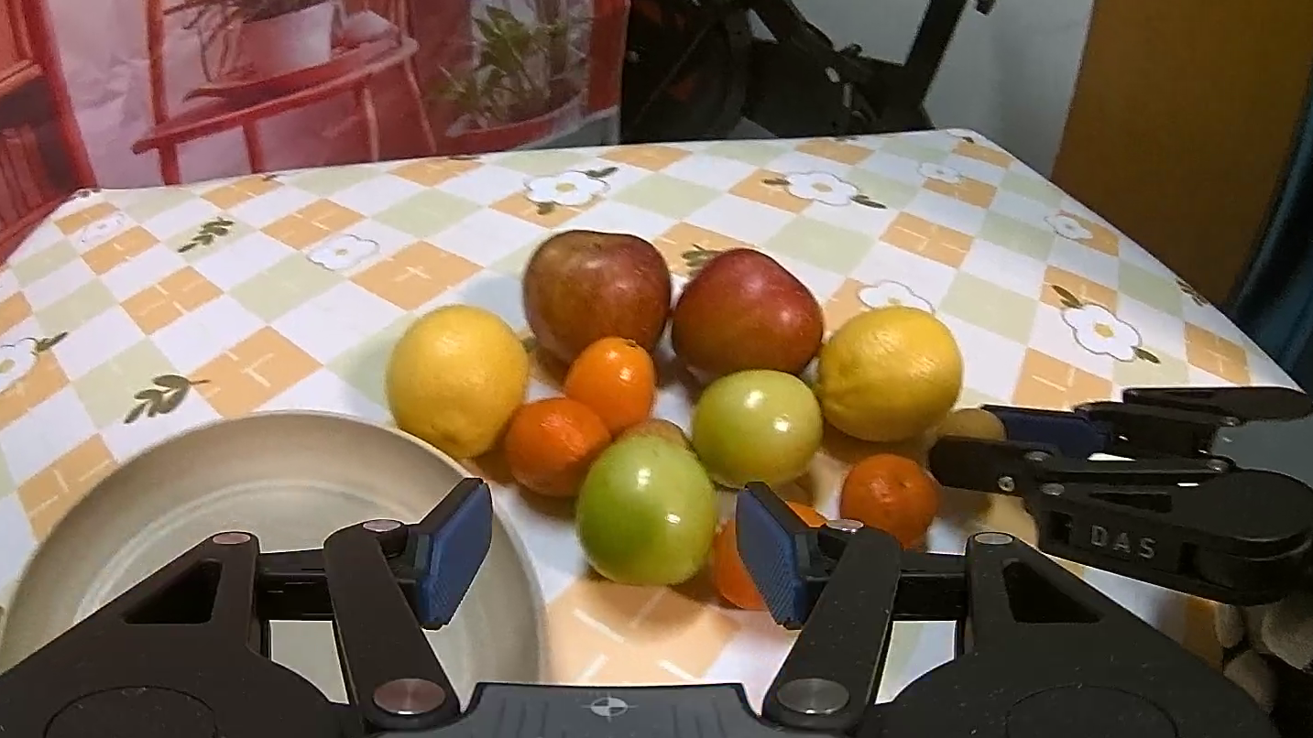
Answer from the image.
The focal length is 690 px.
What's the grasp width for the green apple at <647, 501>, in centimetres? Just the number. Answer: 4.4
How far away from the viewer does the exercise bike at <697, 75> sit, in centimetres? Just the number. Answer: 135.7
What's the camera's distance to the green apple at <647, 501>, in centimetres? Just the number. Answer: 20.3
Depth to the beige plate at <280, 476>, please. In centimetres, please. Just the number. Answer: 23.9
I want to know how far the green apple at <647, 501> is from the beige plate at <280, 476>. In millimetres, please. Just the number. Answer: 143
